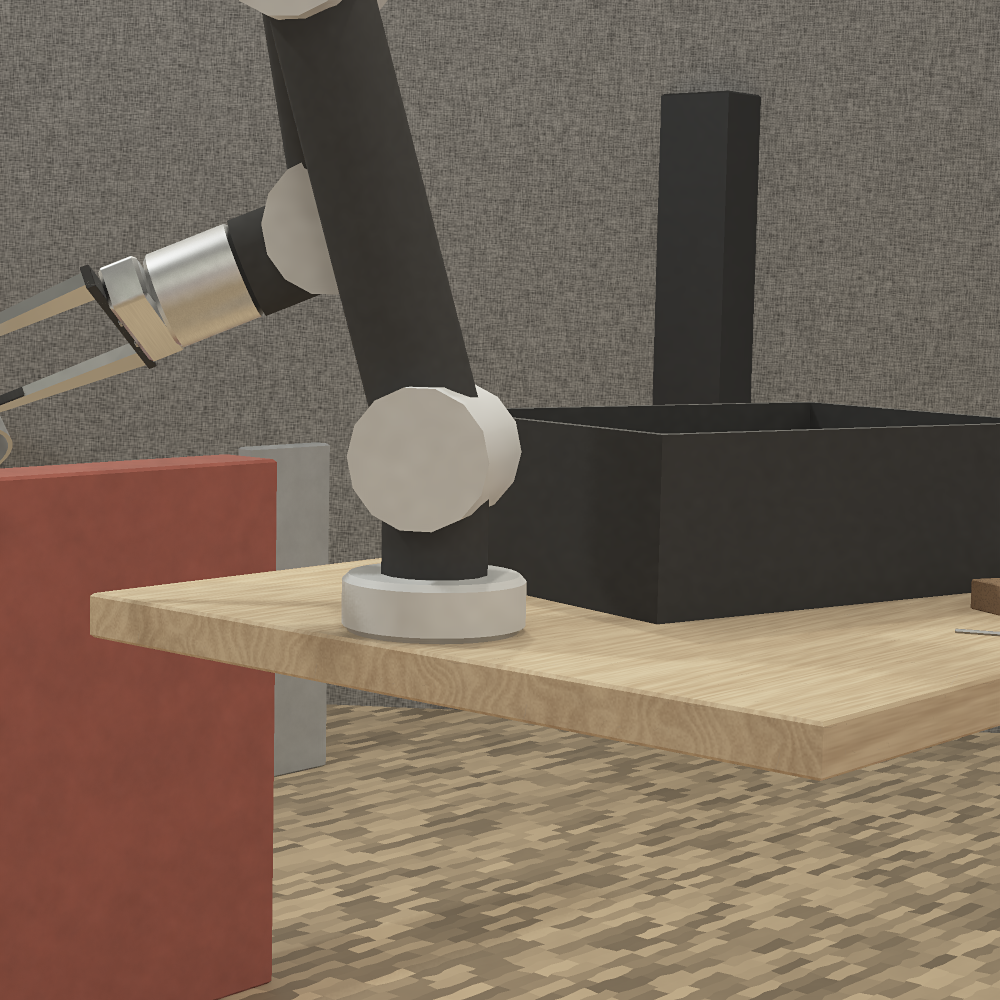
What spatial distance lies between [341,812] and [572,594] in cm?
243.0

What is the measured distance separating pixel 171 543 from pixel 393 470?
1443mm

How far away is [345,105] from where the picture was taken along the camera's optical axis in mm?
1229

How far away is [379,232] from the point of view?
1.232 m

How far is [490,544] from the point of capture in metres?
1.462

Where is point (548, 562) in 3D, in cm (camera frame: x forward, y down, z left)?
(140.8, 4.2, -3.3)

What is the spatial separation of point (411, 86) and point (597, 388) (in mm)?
771

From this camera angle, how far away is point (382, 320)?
123.6 centimetres

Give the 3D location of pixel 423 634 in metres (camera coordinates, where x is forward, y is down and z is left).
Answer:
(1.225, 0.079, 0.045)

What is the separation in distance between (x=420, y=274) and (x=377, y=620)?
0.677ft

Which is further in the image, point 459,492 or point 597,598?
point 597,598

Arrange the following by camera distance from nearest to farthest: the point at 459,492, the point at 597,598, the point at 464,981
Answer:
the point at 459,492, the point at 597,598, the point at 464,981

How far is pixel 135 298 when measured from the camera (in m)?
1.288

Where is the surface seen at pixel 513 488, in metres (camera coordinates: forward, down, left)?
(1.437, -0.008, -0.009)

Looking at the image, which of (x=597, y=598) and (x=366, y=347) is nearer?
(x=366, y=347)

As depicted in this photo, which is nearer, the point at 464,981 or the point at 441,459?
the point at 441,459

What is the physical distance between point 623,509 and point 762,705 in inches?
11.61

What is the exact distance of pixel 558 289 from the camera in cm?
455.0

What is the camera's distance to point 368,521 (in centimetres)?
464.6

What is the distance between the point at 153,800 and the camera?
264.0 cm

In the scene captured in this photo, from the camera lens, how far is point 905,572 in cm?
144.7

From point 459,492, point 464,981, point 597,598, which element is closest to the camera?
point 459,492

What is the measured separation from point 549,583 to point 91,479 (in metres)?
1.235
